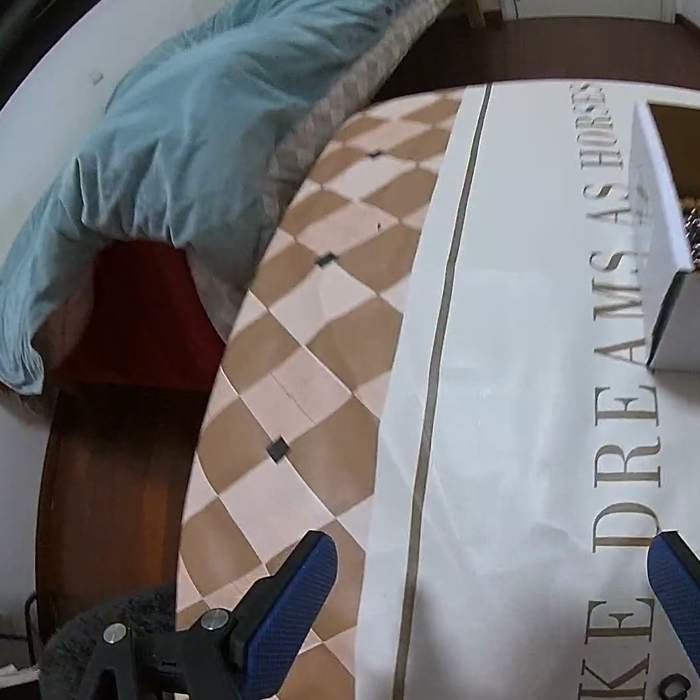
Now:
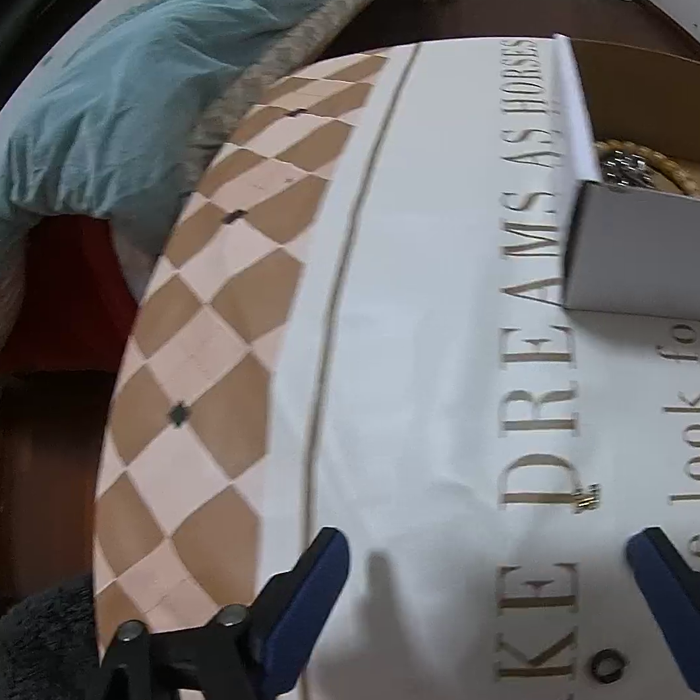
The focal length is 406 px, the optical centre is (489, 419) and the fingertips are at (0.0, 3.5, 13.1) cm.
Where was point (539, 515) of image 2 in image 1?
[625, 557]
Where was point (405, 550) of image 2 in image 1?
[505, 586]
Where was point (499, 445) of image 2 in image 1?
[593, 494]
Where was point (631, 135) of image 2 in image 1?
out of view
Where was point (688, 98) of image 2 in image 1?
out of view
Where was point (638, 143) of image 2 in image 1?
out of view
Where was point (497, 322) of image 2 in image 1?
[590, 381]
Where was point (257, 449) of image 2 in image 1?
[364, 489]
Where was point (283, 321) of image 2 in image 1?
[387, 369]
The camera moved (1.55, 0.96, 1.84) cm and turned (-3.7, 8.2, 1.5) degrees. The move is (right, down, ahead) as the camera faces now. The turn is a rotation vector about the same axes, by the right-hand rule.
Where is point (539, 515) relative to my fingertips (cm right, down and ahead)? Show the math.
In image 1: (625, 557)
Lens distortion: too large to triangulate
Estimated depth ≈ 13.8 cm
Right of the camera = (x − centre x) × depth / focal length = (539 − 489) × 13.8 / 406 = 1.7 cm
Down from the camera = (y − centre y) × depth / focal length = (515 − 419) × 13.8 / 406 = 3.3 cm
From the fingertips = (right, down, depth) − fingertips = (1.7, 3.3, 13.8) − (0.0, 3.5, 13.1) = (1.7, -0.2, 0.7) cm
Between the fingers? maybe
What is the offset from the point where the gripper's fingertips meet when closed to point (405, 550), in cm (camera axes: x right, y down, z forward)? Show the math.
In image 1: (505, 586)
Lens distortion: too large to triangulate
Estimated depth ≈ 13.6 cm
Right of the camera ≈ -3.0 cm
Down from the camera ≈ 4.6 cm
From the fingertips = (right, down, depth) − fingertips = (-3.0, 4.6, 13.6) − (0.0, 3.5, 13.1) = (-3.0, 1.1, 0.5) cm
Between the fingers? maybe
